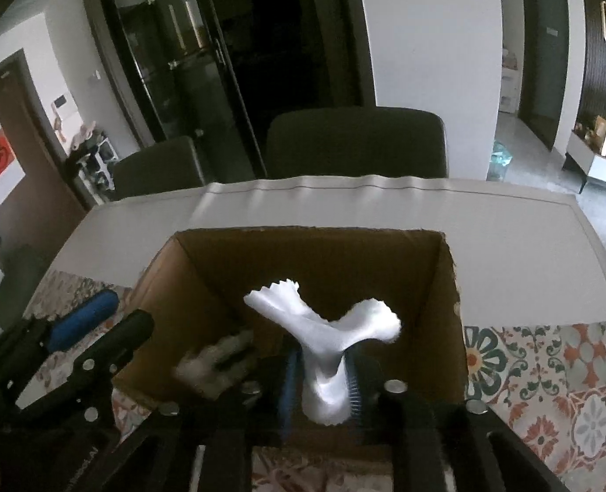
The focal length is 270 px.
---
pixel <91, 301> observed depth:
4.9 inches
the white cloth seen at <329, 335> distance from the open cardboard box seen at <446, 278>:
3.8 inches
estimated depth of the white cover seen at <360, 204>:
17.3 inches
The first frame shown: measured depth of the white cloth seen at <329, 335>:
3.9 inches
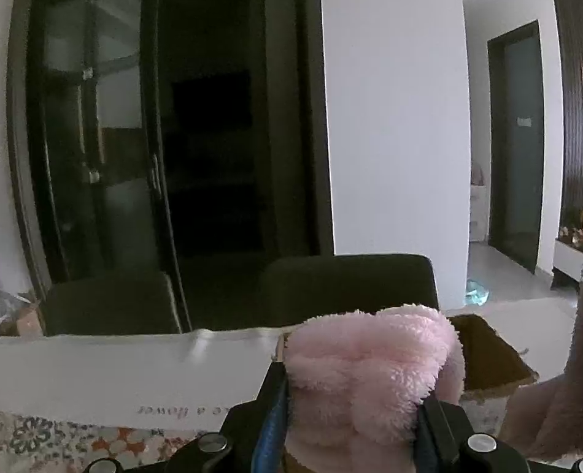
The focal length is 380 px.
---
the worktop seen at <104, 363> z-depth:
25.8 inches
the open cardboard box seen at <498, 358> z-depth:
13.3 inches
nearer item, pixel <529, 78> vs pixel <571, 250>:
Pixel <571, 250>
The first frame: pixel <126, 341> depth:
4.2 inches
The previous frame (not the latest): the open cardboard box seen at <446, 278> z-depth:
6.0 inches
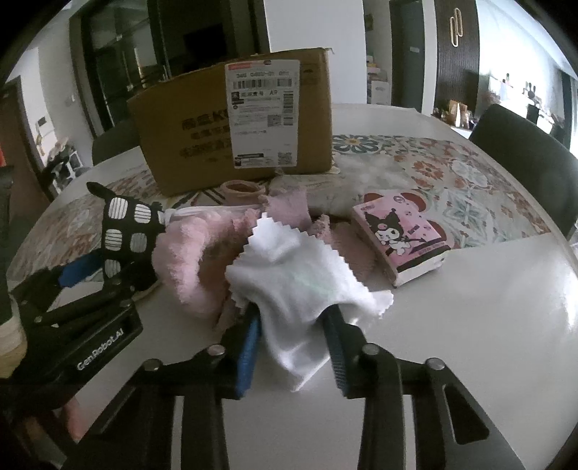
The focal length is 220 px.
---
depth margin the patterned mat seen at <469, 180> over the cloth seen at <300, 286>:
5.5 inches
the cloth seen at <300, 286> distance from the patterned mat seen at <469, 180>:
12.6 inches
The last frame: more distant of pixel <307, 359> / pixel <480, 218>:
Pixel <480, 218>
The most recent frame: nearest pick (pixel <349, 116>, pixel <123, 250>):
Pixel <123, 250>
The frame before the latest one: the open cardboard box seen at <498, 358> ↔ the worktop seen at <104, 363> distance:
26.9 inches
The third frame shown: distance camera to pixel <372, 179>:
9.8 inches
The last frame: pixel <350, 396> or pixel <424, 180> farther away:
Pixel <424, 180>
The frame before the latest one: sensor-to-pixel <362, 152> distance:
57.3 inches
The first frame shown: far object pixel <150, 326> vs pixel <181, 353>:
Pixel <181, 353>
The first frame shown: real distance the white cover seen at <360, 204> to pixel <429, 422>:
16.0 inches
